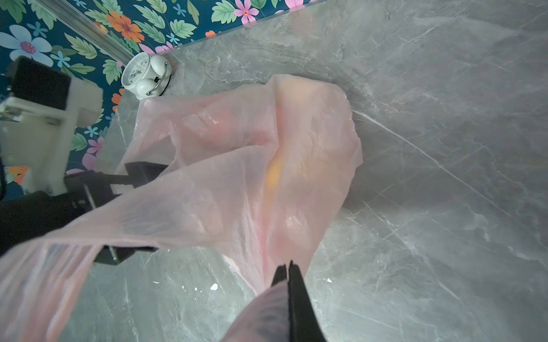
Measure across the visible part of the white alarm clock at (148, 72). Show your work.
Real size ~ 11.1 cm
Opposite edges: (134, 93), (161, 55)
Apparent size = sqrt((161 - 134)**2 + (93 - 55)**2) = 47 px
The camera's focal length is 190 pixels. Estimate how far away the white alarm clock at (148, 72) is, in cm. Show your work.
Depth = focal length * real size / apparent size = 190 * 11.1 / 47 = 44.9 cm
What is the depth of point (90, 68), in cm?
58.3
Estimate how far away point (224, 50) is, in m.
0.463
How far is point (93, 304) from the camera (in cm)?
37.5
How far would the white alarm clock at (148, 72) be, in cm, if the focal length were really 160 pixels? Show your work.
Depth = focal length * real size / apparent size = 160 * 11.1 / 47 = 37.8 cm
